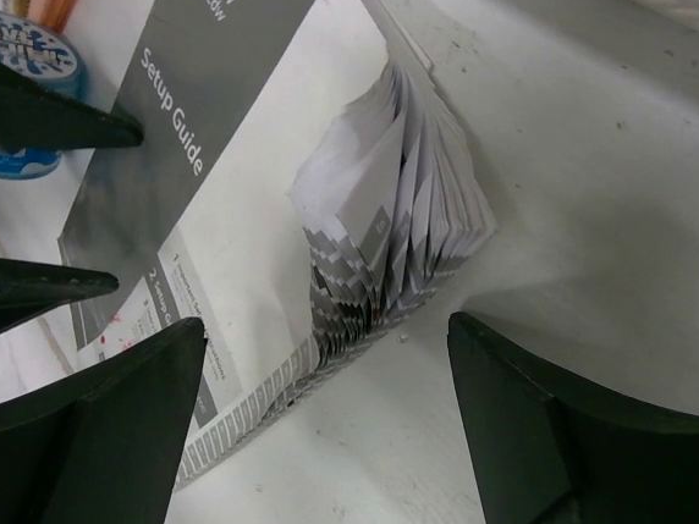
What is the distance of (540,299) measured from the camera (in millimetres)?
133

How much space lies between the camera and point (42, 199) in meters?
0.340

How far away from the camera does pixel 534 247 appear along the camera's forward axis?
13.2cm

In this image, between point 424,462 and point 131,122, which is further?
point 131,122

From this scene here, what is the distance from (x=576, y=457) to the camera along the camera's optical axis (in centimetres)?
7.0

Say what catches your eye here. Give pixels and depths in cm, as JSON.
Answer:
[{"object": "blue tape roll", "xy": [12, 40], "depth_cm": 24.5}, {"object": "pages", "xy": [402, 199], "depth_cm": 11.2}]

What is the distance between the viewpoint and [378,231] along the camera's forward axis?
111mm

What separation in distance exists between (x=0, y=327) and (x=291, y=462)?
14.3 centimetres

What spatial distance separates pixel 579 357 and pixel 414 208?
0.205 ft

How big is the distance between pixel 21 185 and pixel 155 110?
0.203 m

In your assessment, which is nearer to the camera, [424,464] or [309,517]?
[424,464]

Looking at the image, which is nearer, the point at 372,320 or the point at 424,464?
the point at 372,320

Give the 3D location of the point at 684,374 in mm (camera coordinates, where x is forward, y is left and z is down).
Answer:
(114, -80, 27)

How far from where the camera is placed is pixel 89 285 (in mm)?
201

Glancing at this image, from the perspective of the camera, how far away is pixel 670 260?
113mm

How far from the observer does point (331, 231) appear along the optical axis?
0.111 m

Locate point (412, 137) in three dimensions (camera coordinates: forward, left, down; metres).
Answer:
(0.116, -0.015, -0.030)

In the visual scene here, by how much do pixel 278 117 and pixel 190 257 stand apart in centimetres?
9.0
